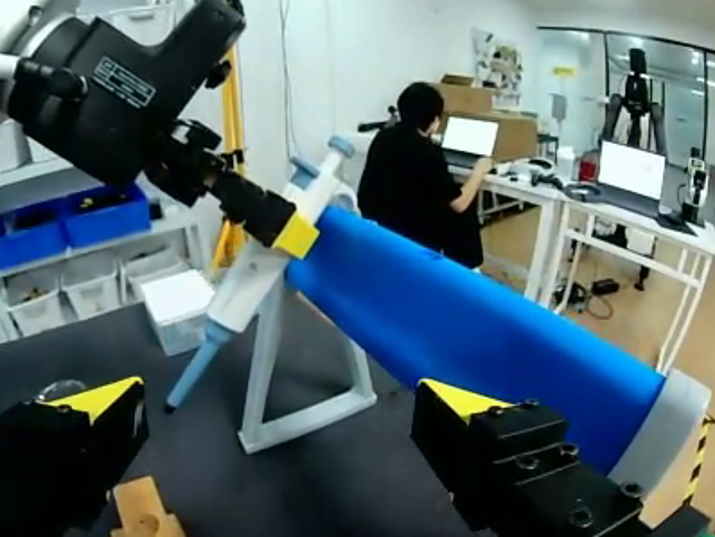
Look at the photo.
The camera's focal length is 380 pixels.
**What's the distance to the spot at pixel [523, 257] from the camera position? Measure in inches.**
106.4 in or so.

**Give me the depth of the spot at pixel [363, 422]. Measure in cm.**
41.4 cm from the camera.

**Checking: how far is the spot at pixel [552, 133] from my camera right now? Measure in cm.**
Approximately 474.8 cm.

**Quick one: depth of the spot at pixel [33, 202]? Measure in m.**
Around 1.546 m.

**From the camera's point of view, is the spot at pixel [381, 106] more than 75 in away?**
Yes

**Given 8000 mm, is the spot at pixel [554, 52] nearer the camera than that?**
Yes

